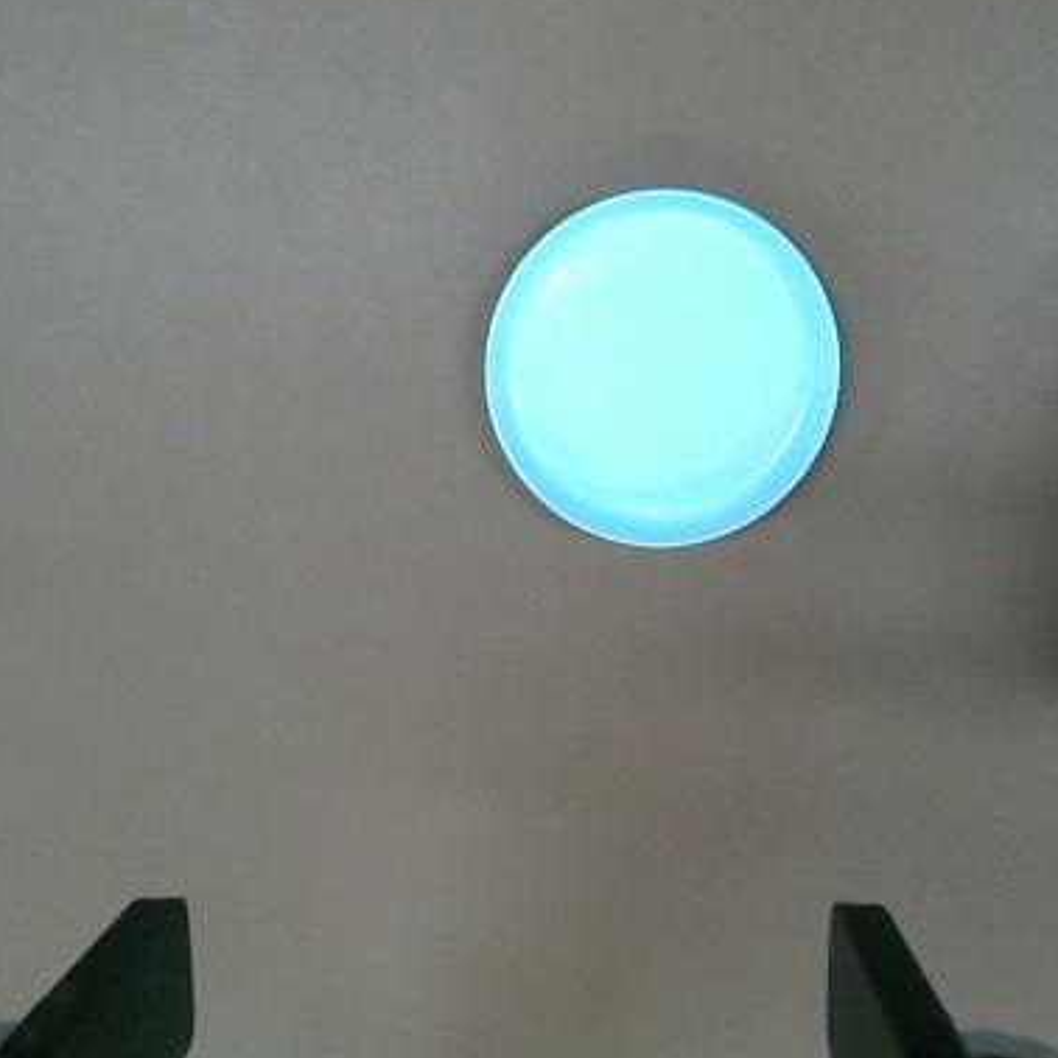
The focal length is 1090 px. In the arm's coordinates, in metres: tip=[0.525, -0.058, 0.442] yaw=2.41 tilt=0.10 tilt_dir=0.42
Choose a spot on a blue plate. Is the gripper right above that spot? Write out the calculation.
Blue plate: pixel (664, 362)
Spot straight below the gripper: (590, 526)
Error right in the image ≈ 0.040 m
Error up in the image ≈ 0.087 m
Image right, in the arm's axes = (cos(yaw), sin(yaw)) = (cos(2.41), sin(2.41)) = (-0.744, 0.668)
Image up, in the arm's axes = (-sin(yaw), cos(yaw)) = (-0.668, -0.744)
Move = error right * image right + error up * image up = 0.040 * (-0.744, 0.668) + 0.087 * (-0.668, -0.744) = (-0.088, -0.038) m
Target = tip + move = (0.525, -0.058) + (-0.088, -0.038) = (0.437, -0.096) m
Distance to move = sqrt((-0.088)^2 + (-0.038)^2) = 0.096 m
Lined up (within 0.02 m)? 0.096 >= 0.02, so no
